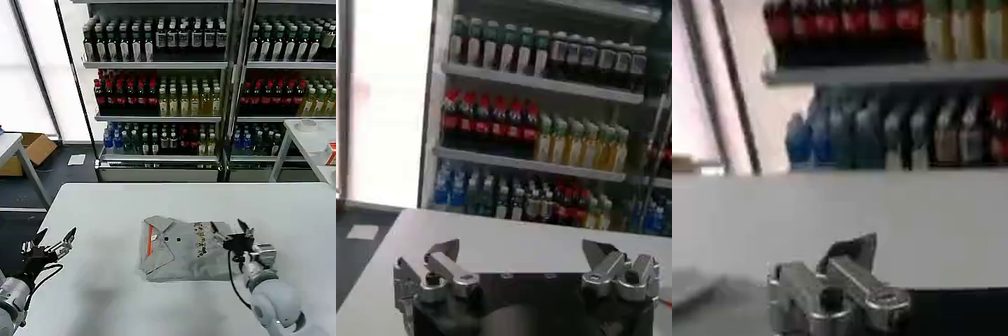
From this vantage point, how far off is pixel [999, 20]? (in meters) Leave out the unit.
1.08
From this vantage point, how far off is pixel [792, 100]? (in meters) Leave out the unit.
2.24
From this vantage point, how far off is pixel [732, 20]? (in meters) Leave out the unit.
2.17
